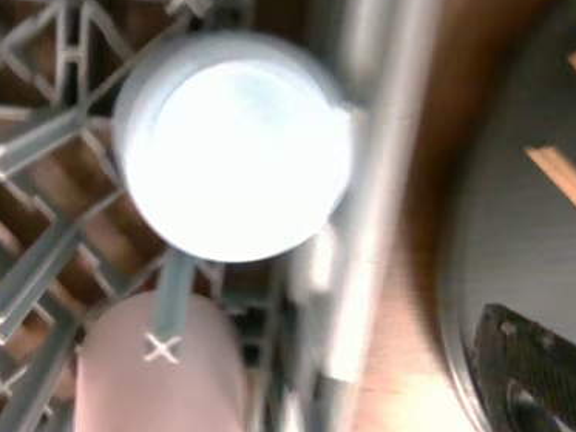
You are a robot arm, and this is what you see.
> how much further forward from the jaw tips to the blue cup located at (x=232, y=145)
roughly 0.041m
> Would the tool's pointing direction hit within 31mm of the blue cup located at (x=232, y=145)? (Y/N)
Y
